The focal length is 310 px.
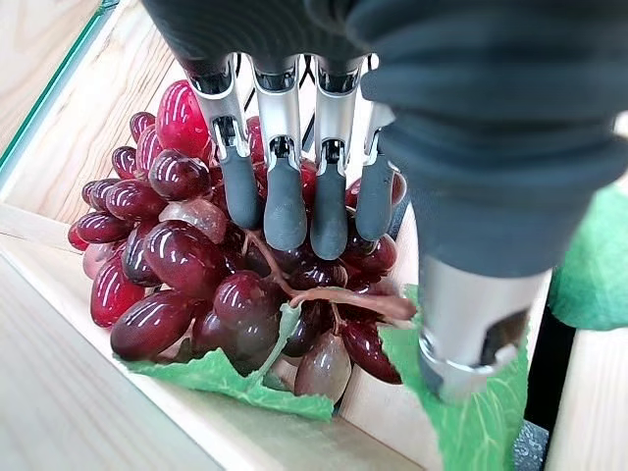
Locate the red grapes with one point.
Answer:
(227, 266)

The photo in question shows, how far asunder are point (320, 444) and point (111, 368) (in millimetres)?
71

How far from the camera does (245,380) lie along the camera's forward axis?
0.109 m

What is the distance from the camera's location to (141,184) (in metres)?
0.136

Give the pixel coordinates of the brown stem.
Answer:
(334, 297)

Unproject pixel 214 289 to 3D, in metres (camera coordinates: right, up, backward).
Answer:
(-0.039, -0.014, -0.113)

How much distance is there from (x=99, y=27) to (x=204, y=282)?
0.298 meters

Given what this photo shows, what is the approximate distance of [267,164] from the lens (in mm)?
122

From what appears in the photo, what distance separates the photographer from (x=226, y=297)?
10.5 cm

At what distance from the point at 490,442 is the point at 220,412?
81mm

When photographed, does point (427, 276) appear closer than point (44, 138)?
Yes

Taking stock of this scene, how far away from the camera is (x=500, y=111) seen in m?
0.039

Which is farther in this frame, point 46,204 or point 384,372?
point 46,204

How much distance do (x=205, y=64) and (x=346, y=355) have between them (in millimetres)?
114

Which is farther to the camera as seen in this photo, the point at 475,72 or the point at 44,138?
the point at 44,138

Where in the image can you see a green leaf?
[231,377]

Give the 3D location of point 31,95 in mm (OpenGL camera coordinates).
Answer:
(-224, 122, -238)

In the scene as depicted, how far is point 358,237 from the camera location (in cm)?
12.8

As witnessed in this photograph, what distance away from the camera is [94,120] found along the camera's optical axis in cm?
27.7

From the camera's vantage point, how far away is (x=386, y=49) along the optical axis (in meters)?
0.045
